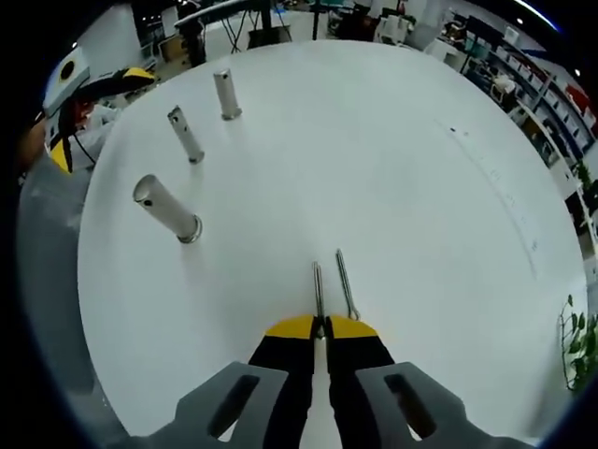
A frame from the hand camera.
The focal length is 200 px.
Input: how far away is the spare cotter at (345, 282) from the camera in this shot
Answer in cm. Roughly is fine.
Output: ~13 cm
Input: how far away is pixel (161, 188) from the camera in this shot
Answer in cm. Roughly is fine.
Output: ~9 cm
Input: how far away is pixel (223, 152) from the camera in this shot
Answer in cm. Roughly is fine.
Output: ~18 cm
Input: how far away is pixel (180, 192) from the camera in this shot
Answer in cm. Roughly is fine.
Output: ~16 cm
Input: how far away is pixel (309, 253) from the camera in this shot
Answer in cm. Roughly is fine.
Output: ~14 cm
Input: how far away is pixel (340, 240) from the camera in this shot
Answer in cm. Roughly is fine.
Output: ~14 cm
